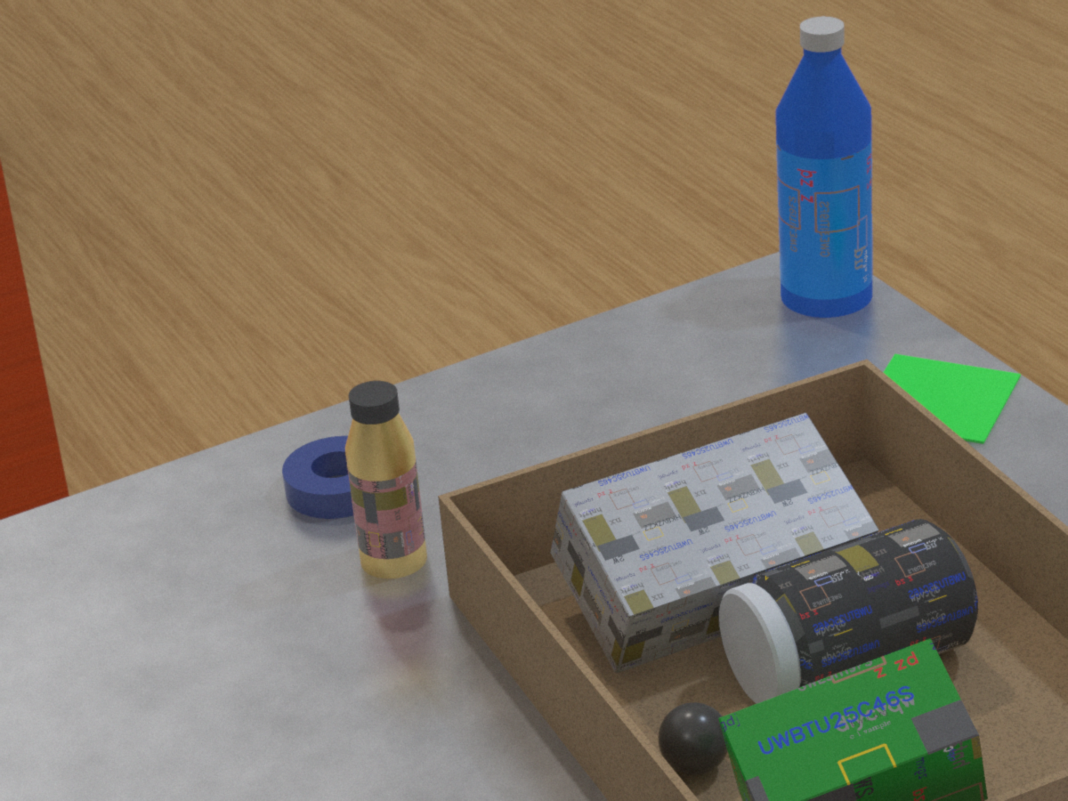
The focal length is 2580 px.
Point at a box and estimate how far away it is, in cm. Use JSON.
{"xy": [699, 534], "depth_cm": 149.6}
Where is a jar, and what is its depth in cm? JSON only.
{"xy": [848, 609], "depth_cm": 143.5}
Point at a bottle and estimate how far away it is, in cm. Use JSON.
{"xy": [824, 180], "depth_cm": 178.8}
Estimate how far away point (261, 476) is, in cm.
172.4
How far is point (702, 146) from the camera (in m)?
4.154
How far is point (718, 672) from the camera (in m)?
1.503
